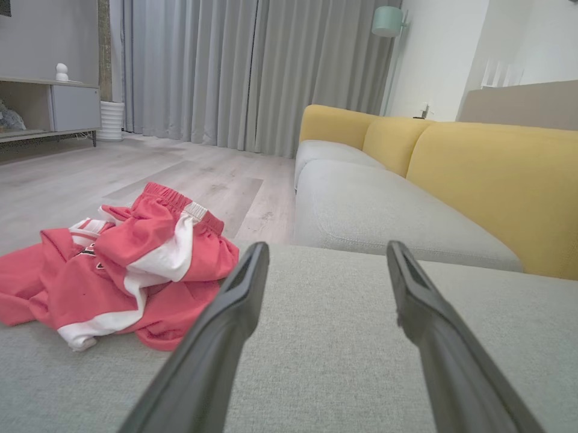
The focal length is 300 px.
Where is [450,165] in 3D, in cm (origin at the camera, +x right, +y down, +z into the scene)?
(70.2, -22.6, 121.0)

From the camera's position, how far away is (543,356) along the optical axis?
0.899 feet

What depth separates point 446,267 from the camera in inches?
18.62

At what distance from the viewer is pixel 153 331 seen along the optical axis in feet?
0.853

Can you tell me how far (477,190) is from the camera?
3.235 ft

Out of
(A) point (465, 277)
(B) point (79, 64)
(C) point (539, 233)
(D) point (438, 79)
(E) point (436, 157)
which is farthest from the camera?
(B) point (79, 64)

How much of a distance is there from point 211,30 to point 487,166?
341.8 cm

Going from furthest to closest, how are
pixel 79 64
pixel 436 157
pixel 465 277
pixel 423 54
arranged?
pixel 79 64 → pixel 423 54 → pixel 436 157 → pixel 465 277

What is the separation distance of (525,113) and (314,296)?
1.458 meters

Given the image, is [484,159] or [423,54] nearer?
[484,159]

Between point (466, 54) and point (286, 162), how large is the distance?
6.769ft

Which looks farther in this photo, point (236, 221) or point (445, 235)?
point (236, 221)

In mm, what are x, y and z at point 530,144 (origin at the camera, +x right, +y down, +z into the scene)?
(727, -223, 802)

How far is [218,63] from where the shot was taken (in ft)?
11.431

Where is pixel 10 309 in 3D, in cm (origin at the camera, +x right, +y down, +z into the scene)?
(-24.8, 8.3, 27.9)

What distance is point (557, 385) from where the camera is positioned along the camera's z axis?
24.0 cm

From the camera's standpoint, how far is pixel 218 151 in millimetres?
3399

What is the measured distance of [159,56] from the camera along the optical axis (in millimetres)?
3475

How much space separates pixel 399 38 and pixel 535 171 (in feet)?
10.303

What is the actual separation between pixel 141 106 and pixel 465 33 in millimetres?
3366

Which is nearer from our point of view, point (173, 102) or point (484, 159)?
point (484, 159)

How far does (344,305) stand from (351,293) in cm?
3.1

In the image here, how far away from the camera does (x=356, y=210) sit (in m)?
0.786
